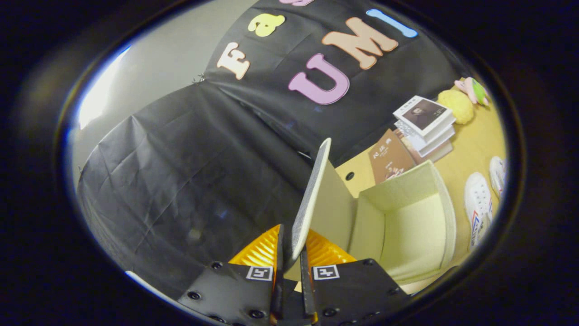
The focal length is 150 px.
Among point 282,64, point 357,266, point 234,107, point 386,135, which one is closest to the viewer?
point 357,266

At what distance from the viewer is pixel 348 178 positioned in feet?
2.464

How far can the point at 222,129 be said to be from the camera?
716 millimetres

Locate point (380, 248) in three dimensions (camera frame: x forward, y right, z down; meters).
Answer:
(0.291, 0.232, 0.244)

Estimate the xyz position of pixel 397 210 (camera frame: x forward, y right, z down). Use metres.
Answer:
(0.346, 0.309, 0.143)

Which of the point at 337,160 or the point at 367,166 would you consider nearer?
the point at 367,166

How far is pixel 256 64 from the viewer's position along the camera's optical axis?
2.268ft

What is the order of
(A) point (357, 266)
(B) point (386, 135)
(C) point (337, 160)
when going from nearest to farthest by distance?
(A) point (357, 266), (B) point (386, 135), (C) point (337, 160)

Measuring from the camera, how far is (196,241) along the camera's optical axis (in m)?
0.450

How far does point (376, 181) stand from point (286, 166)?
0.544 meters

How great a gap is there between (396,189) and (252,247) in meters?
0.351

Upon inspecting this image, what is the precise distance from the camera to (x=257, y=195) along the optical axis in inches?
27.94

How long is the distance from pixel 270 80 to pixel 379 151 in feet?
2.572

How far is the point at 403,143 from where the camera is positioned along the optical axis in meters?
0.419

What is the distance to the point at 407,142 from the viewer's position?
431mm

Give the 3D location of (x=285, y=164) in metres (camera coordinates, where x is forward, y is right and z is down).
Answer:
(0.904, -0.051, -0.030)

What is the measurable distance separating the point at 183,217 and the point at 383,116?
1189 mm

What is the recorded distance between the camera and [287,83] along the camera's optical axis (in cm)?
76.7

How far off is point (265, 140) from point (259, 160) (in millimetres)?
170

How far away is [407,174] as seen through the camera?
25.7 cm

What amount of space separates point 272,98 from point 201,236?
3.173 ft

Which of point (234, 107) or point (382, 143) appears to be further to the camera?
point (234, 107)

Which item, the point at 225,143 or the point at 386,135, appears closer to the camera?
the point at 386,135
